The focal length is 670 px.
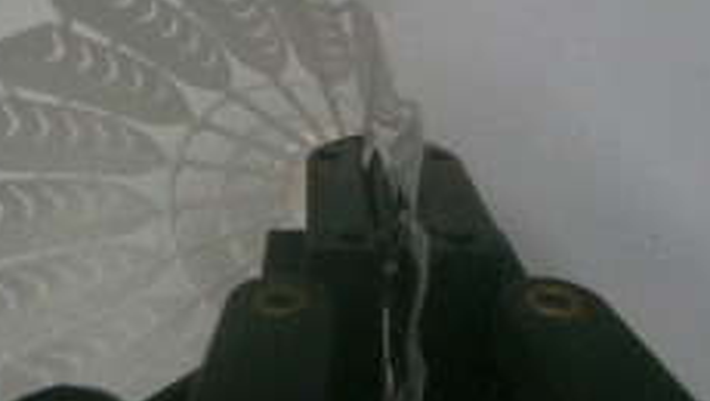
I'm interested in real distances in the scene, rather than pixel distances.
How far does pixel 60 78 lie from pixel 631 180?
0.14m

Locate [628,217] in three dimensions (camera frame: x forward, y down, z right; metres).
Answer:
(0.179, 0.004, 0.071)

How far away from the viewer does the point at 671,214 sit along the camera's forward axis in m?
0.18

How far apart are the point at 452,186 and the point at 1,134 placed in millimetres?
93

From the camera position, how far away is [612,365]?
2.53 inches

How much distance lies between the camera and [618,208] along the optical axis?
0.592 feet

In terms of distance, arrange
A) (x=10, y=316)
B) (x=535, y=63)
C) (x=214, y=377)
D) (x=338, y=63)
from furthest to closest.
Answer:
(x=535, y=63) → (x=338, y=63) → (x=10, y=316) → (x=214, y=377)

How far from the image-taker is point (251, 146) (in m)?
0.15

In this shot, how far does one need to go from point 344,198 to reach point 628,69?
0.444ft

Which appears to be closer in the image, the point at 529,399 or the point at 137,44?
the point at 529,399

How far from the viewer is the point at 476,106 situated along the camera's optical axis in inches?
7.51

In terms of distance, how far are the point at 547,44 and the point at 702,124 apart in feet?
0.15

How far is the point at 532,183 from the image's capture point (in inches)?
7.18

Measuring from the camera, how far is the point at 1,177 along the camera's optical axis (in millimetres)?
131

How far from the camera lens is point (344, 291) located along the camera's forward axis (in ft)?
0.26

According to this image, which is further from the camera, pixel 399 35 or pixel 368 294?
pixel 399 35

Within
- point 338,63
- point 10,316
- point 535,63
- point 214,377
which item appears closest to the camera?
point 214,377

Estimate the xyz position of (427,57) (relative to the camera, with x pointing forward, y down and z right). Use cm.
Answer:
(19.6, -4.2, 2.1)

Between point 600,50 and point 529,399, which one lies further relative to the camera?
point 600,50

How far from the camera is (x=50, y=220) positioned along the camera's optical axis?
135 millimetres

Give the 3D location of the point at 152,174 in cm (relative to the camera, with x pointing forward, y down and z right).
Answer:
(14.5, -0.6, -4.4)

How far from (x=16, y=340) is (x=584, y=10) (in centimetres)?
17.6

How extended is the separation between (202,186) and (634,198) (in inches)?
4.42
